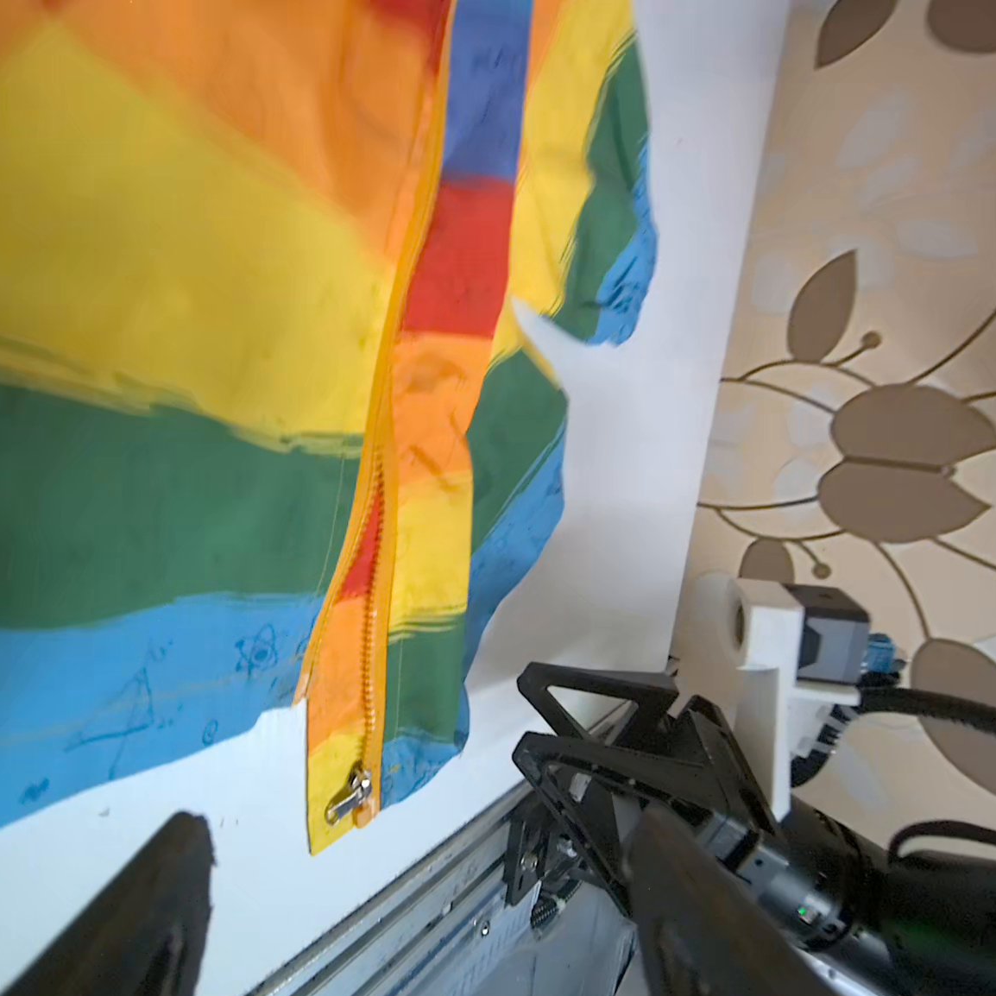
To be in line with the silver slider at (357, 794), the fingertips should slide 3 cm to the left.
In the pointing direction, the distance still to close between the jaws and the silver slider at (357, 794) is 12 cm.
